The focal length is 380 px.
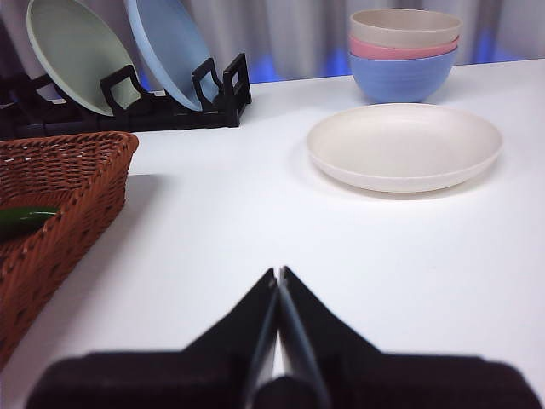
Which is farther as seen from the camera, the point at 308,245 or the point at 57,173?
the point at 57,173

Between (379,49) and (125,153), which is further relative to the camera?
(379,49)

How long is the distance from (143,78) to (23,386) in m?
0.642

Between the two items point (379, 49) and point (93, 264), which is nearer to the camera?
point (93, 264)

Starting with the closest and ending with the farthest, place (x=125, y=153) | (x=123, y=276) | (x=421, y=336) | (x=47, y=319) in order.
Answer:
(x=421, y=336), (x=47, y=319), (x=123, y=276), (x=125, y=153)

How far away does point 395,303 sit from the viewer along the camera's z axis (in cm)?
25.8

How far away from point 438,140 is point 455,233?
6.81 inches

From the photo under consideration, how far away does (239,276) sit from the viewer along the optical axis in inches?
11.66

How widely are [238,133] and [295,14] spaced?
0.295 m

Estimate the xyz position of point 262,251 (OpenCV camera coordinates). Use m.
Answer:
(-0.014, 0.040, 0.319)

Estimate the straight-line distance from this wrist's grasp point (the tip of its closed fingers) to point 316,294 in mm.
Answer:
155

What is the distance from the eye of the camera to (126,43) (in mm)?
734

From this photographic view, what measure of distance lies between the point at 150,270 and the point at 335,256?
0.150 meters

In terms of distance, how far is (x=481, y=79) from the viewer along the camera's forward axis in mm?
633

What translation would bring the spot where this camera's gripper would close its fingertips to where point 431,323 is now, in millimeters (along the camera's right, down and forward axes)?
(94, 46, 118)

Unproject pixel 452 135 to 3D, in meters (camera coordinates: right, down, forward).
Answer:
(0.199, -0.079, 0.443)

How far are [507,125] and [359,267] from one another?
321 millimetres

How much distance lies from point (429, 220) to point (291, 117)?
313 millimetres

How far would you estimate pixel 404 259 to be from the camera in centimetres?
29.2

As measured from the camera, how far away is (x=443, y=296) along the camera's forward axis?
10.19 inches

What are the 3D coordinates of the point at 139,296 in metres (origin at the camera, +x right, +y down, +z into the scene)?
(-0.105, 0.070, 0.288)

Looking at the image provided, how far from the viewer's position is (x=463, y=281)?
0.877 ft

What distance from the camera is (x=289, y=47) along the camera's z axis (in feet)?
2.403

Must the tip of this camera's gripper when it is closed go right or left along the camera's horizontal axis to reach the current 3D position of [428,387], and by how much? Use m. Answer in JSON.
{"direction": "right", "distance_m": 0.019}

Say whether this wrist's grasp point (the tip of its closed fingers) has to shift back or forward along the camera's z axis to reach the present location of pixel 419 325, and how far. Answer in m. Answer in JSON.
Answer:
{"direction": "forward", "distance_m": 0.118}

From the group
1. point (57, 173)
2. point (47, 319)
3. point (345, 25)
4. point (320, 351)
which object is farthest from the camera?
point (345, 25)

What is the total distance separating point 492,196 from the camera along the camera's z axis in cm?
35.0
